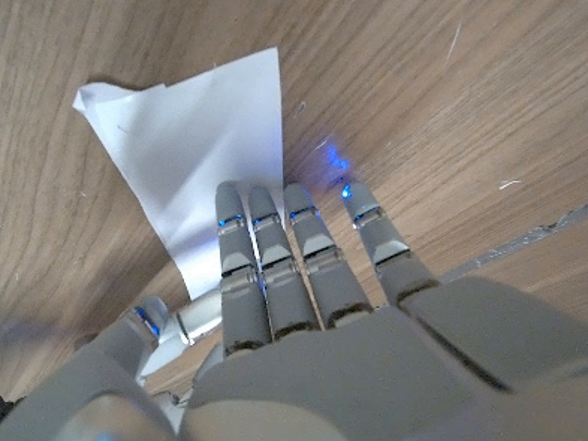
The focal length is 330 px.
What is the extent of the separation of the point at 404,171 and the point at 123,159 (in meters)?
0.153

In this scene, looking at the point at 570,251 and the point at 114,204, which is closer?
the point at 114,204

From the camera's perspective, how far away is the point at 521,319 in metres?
0.069

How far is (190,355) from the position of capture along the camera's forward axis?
0.346 meters

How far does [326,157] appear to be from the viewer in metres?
0.186

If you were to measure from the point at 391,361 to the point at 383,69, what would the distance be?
12.6 centimetres

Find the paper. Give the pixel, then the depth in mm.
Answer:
[195,126], 153 mm

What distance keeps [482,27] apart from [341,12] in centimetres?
5.9

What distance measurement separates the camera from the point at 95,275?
0.720ft

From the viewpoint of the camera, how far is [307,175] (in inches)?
7.54

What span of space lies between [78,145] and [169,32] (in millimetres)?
69

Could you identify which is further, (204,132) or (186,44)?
(204,132)

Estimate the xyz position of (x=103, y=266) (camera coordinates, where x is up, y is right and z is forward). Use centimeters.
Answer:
(-3.0, -13.5, 21.5)

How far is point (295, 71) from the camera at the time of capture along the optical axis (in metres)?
0.148

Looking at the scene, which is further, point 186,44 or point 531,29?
point 531,29

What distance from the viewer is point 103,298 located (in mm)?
242

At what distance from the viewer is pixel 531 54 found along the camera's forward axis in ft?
0.557

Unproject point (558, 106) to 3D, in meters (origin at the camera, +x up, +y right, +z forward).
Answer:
(0.050, 0.126, 0.195)
